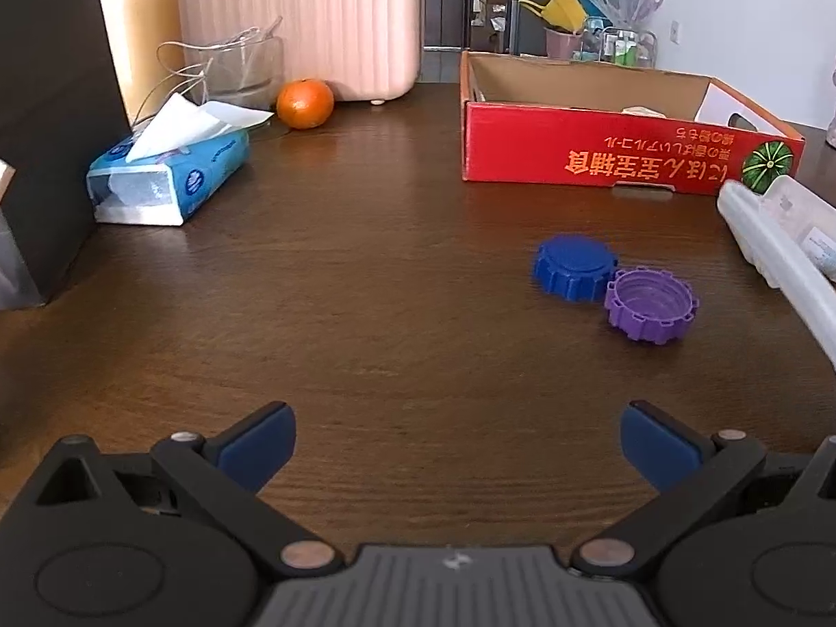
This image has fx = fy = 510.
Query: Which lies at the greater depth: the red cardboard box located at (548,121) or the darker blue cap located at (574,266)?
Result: red cardboard box
